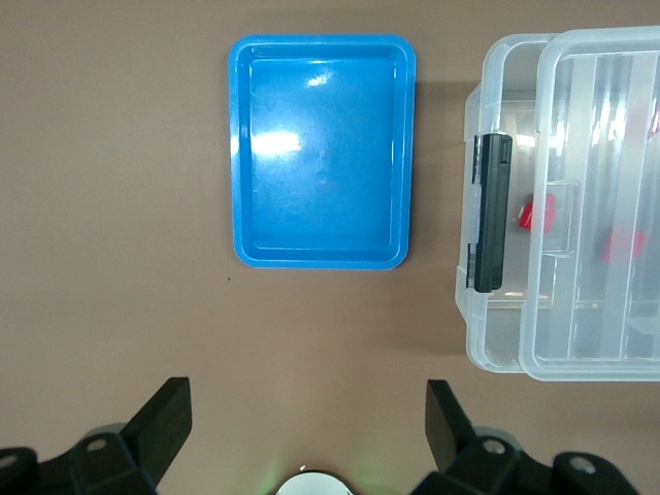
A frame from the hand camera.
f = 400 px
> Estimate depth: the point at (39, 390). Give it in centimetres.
69.6 cm
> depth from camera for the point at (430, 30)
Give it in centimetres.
57.1 cm
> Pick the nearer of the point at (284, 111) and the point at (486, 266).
the point at (486, 266)
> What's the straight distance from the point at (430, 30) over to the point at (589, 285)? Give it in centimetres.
40.8 cm
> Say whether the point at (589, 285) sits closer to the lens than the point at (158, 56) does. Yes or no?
yes
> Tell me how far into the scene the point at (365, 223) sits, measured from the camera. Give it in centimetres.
62.3 cm
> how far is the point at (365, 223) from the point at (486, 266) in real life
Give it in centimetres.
21.7 cm
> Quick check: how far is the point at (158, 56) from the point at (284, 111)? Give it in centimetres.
20.3 cm
